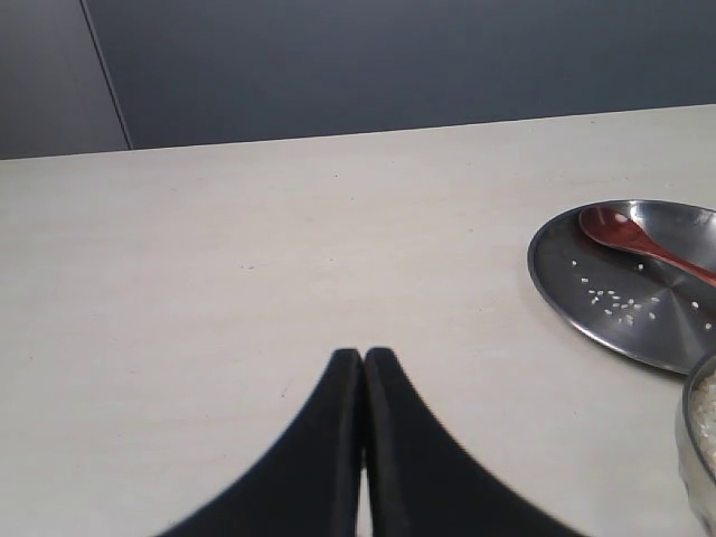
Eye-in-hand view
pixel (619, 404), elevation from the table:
0.0 in
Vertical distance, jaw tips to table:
7.0 in
